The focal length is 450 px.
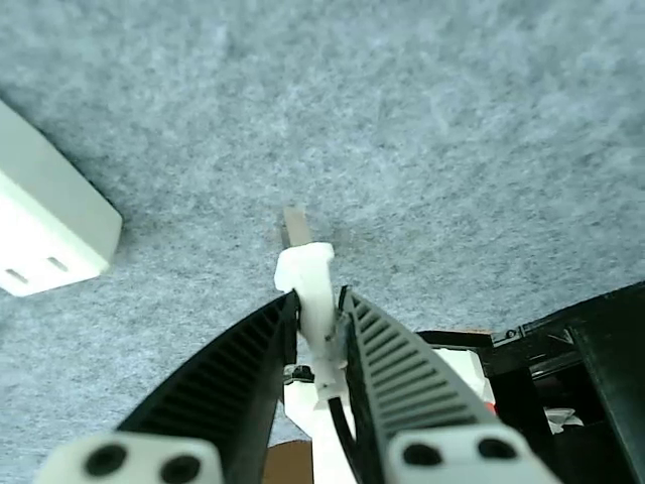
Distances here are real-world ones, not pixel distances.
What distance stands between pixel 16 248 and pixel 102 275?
48 mm

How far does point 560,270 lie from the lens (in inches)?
6.59

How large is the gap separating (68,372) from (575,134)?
0.728ft

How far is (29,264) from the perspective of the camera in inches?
4.32

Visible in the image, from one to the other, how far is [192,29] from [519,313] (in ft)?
0.54

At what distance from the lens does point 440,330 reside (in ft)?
0.66

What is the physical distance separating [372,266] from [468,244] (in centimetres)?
3.3

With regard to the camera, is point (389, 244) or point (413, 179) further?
point (389, 244)

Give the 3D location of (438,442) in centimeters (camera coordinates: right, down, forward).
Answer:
(1.9, 3.3, 7.6)

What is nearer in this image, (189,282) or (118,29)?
(118,29)

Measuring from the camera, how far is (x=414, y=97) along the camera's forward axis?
0.341ft

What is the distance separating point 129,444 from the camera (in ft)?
0.24

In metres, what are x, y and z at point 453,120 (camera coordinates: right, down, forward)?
(0.031, -0.029, 0.110)

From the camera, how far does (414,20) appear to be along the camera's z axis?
0.09 m

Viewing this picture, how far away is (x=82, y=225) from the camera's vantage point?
110 millimetres

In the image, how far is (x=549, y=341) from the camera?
0.692ft

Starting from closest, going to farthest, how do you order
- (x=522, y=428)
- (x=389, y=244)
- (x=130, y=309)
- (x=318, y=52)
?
(x=318, y=52), (x=389, y=244), (x=130, y=309), (x=522, y=428)

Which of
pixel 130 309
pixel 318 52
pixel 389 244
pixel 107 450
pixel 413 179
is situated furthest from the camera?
pixel 130 309

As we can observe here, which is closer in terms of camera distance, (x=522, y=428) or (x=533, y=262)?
(x=533, y=262)

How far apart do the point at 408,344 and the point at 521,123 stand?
0.199ft

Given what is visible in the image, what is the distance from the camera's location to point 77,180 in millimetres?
112

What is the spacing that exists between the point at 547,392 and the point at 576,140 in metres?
0.37

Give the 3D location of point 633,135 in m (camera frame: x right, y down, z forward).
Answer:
(0.080, -0.028, 0.117)
